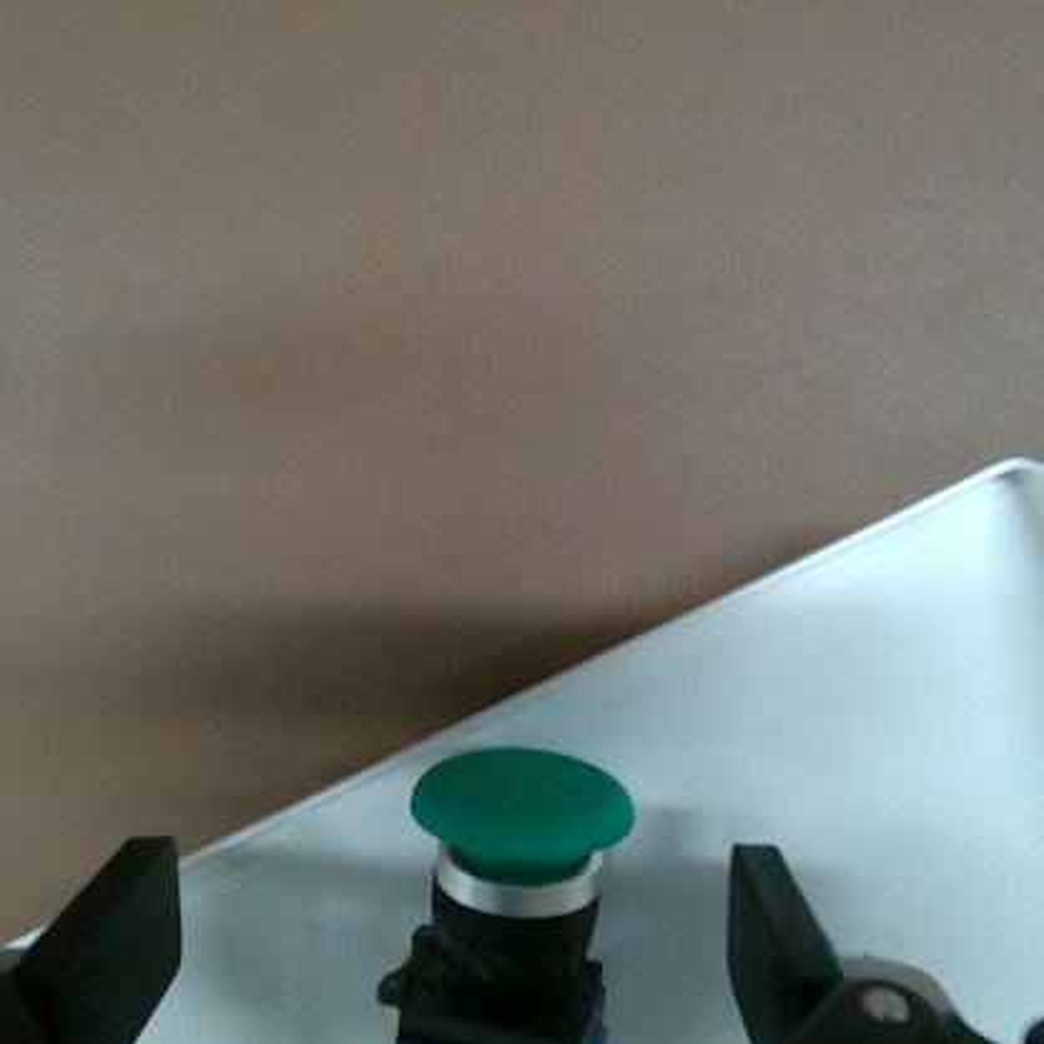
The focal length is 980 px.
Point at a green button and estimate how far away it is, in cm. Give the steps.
Position in the image: (525, 814)
Endpoints: (415, 816), (633, 816)
Apparent size = 633 - 415 = 218 px
Real size ≈ 3.8 cm
Distance = focal length × real size / apparent size = 980 × 3.8 / 218 = 17.1 cm
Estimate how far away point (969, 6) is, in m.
0.237
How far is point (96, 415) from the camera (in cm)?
29.3
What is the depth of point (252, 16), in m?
0.277
